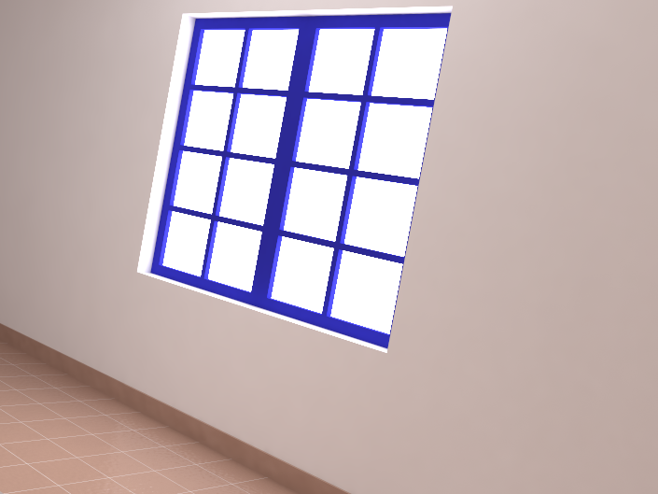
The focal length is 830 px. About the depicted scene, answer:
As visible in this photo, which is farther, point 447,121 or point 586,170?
point 447,121

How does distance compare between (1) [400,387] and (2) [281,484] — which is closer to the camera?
(1) [400,387]

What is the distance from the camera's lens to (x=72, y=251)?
4.92 m

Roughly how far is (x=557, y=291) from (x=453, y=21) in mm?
1163

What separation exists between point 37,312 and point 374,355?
260 centimetres

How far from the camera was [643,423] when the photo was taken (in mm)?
2765

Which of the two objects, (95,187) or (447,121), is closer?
(447,121)

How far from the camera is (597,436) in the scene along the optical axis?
2.86 metres

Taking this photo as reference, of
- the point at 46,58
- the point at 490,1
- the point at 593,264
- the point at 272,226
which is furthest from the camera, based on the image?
the point at 46,58

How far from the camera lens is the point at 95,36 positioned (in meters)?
4.95

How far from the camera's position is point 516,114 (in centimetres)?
313

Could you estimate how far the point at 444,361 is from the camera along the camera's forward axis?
325 cm

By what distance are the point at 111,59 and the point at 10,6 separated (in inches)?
54.2

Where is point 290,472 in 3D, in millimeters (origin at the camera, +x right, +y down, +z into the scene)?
(-171, 998, 3681)

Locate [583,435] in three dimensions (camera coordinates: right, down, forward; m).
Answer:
(0.86, 0.64, 2.89)

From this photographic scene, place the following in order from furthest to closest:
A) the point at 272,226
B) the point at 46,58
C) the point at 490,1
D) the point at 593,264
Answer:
the point at 46,58, the point at 272,226, the point at 490,1, the point at 593,264

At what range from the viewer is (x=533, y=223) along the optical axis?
3.06m

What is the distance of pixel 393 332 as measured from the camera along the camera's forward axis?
3.41m

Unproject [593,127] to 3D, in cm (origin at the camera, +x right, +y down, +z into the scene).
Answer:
(92, -42, 295)

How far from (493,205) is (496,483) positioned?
102 cm

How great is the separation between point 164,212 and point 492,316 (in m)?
2.12

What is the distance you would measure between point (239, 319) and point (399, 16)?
159 cm

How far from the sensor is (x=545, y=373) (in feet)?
9.80
